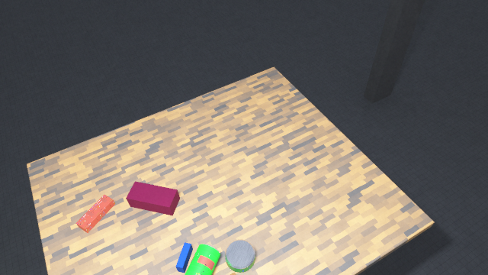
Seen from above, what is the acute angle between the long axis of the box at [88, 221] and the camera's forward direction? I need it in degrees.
34°
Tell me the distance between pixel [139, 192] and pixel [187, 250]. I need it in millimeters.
250 mm
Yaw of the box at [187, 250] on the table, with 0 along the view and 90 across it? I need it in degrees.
16°
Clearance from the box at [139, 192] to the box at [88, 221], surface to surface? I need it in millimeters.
52 mm
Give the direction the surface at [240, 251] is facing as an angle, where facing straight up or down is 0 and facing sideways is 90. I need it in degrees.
0°
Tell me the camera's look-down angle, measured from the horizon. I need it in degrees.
48°
